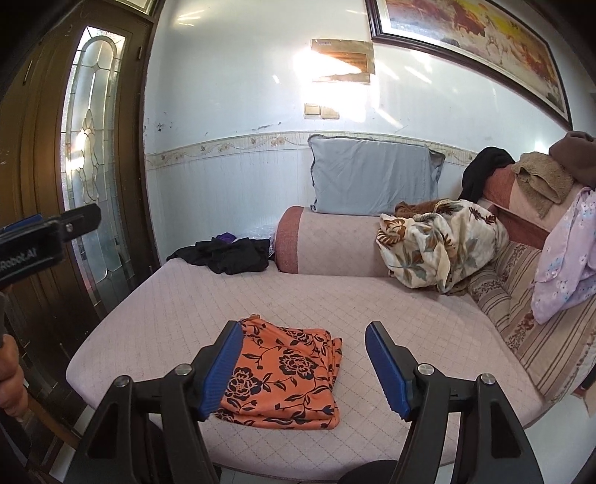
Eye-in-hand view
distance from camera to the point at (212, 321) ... 61 centimetres.
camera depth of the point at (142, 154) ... 99 centimetres.
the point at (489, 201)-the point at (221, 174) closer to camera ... The point at (489, 201).
